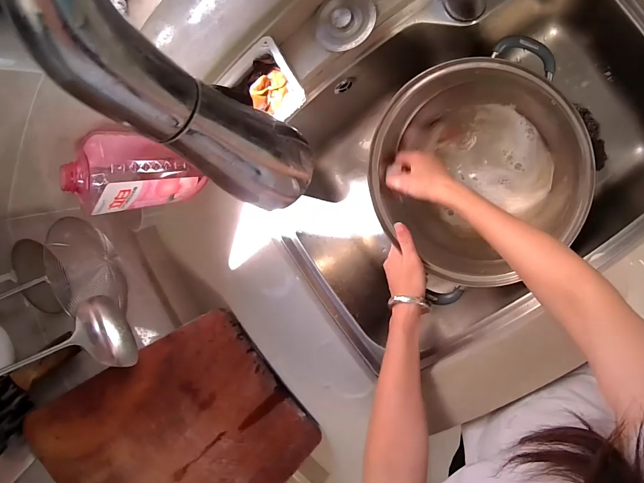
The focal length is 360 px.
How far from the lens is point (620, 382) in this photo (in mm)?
187

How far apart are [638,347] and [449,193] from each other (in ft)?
0.912

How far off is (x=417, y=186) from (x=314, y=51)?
8.92 inches

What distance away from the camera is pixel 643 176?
15.75 inches

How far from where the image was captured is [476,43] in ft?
1.438

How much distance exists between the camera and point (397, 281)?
0.477 meters

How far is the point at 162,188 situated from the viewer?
1.567ft

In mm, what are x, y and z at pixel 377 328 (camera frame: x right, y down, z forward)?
(79, 131, 533)

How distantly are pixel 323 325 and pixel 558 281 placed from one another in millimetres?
319

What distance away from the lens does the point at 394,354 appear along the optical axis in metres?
0.432

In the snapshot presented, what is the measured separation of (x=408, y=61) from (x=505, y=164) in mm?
236

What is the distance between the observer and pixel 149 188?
44.2 centimetres

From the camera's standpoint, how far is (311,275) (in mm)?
521

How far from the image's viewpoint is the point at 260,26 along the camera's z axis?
408mm

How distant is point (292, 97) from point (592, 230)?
1.580ft

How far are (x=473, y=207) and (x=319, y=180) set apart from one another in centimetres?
32.9

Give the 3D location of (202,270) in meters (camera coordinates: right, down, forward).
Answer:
(-0.209, 0.053, 0.602)

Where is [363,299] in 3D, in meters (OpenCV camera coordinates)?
(0.061, 0.090, 0.552)
